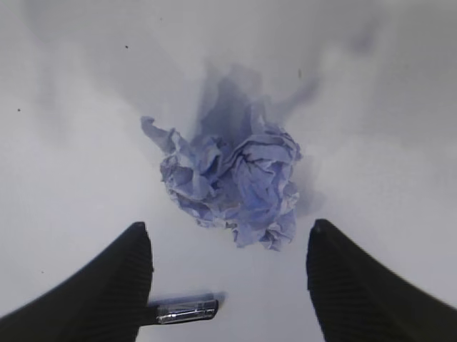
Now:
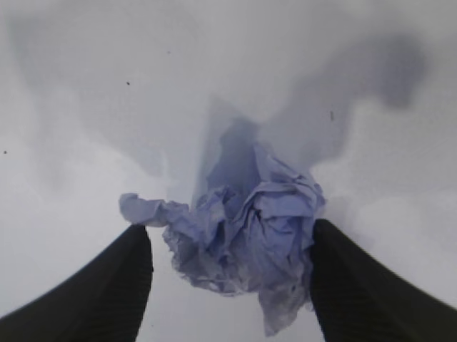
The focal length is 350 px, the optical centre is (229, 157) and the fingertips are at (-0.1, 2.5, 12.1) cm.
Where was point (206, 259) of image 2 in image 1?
[199, 182]
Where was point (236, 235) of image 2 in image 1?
[224, 173]
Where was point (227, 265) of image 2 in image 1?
[217, 189]
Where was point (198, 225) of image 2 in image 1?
[198, 156]
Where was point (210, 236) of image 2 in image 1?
[207, 164]
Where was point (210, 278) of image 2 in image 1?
[199, 199]
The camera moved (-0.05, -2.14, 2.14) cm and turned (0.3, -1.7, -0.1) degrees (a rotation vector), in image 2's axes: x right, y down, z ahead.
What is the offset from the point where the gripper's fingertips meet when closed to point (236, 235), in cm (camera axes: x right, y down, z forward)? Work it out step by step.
In image 1: (224, 173)
Lens distortion: small
With the camera's turn undone = (224, 173) rotated by (-0.3, 1.7, 0.1) degrees = (234, 175)
Shift in y = 175 - 235 = -60 px
Pixels from centre = 175 - 157 = 18 px
Depth = (focal length × move down - pixels from centre × move ahead) / shift = (350 × (-2.14) - 18 × 2.14) / (-60) = (-749 - 38.52) / (-60) = -787.52 / (-60) = 13.1 cm
Right of the camera = (x - centre x) × depth / focal length = (236 - 229) × 13.1 / 350 = 0.3 cm
Down from the camera = (y - centre y) × depth / focal length = (235 - 157) × 13.1 / 350 = 2.9 cm
Offset = (right, down, depth) - fingertips = (0.3, 2.9, 13.1) - (-0.1, 2.5, 12.1) = (0.4, 0.4, 1.0) cm
If I closed now, would that point be between the fingertips? maybe
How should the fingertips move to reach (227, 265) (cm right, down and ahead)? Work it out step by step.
In image 1: (217, 189)
Lens distortion: small
With the camera's turn undone = (217, 189) rotated by (-0.3, 1.7, 0.1) degrees = (227, 191)
Shift in y = 191 - 265 = -74 px
Pixels from centre = 191 - 157 = 34 px
Depth = (focal length × move down - pixels from centre × move ahead) / shift = (350 × (-2.14) - 34 × 2.14) / (-74) = (-749 - 72.76) / (-74) = -821.76 / (-74) = 11.1 cm
Right of the camera = (x - centre x) × depth / focal length = (227 - 229) × 11.1 / 350 = -0.1 cm
Down from the camera = (y - centre y) × depth / focal length = (265 - 157) × 11.1 / 350 = 3.4 cm
Offset = (right, down, depth) - fingertips = (-0.1, 3.4, 11.1) - (-0.1, 2.5, 12.1) = (0.0, 0.9, -1.0) cm
If I closed now, would that point be between the fingertips? yes
